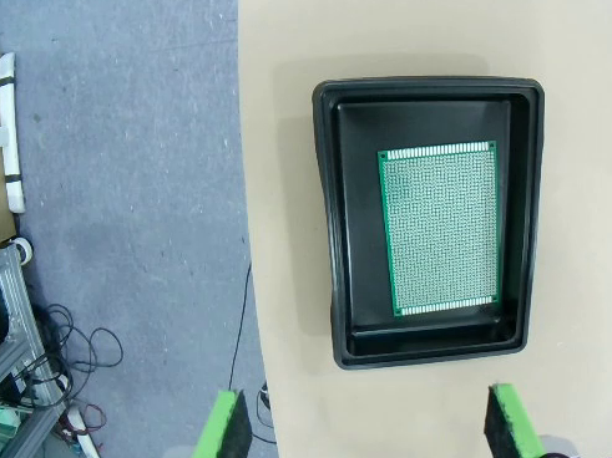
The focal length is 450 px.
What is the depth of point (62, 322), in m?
1.234
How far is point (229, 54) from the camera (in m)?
1.014
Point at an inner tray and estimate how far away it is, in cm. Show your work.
Position in the image: (365, 116)
Endpoints: (330, 226), (536, 210)
Size in pixels = sqrt((536 - 330)^2 + (226 - 210)^2) = 207 px
Physical size: about 13.1 cm
Distance = focal length * physical size / size in pixels = 450 * 13.1 / 207 = 28.5 cm
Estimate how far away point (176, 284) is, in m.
1.220
